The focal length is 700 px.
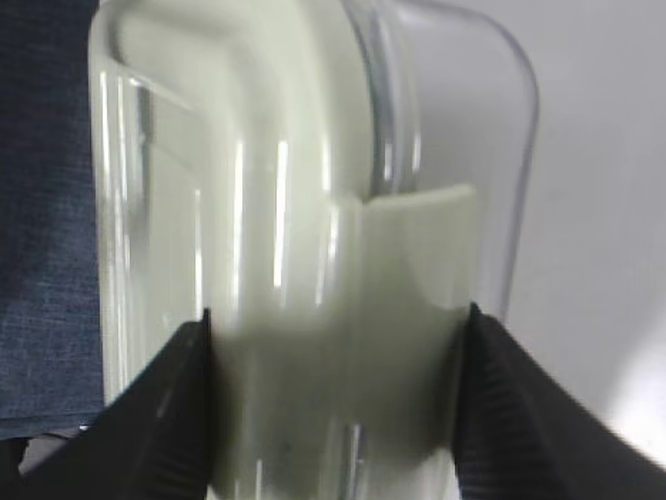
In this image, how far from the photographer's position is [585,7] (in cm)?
13.1

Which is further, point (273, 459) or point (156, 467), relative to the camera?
point (273, 459)

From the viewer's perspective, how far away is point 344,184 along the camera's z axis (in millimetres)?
92

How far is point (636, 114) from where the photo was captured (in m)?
0.126

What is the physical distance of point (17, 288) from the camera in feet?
0.668

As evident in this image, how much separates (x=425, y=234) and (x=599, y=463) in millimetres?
36

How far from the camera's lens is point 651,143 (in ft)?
0.410

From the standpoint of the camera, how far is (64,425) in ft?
0.763

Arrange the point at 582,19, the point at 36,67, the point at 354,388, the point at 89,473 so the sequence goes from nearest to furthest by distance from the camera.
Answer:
the point at 89,473 < the point at 354,388 < the point at 582,19 < the point at 36,67

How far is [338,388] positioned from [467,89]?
0.264 ft

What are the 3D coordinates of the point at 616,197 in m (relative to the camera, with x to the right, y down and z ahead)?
(0.054, -0.010, 0.132)

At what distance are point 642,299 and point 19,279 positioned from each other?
0.537 ft

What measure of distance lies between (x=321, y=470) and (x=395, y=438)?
0.012 meters

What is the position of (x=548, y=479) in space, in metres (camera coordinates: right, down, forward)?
(0.022, 0.023, 0.073)

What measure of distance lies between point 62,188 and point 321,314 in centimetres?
12.6

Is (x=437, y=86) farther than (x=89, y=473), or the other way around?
(x=437, y=86)

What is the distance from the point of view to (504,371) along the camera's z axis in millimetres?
95

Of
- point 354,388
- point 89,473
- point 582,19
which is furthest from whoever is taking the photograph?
point 582,19

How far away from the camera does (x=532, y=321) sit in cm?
15.1

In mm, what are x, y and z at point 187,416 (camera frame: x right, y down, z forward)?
(-19, 21, 92)

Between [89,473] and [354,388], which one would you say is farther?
[354,388]

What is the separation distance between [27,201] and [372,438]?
0.436ft

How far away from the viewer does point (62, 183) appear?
0.195 meters
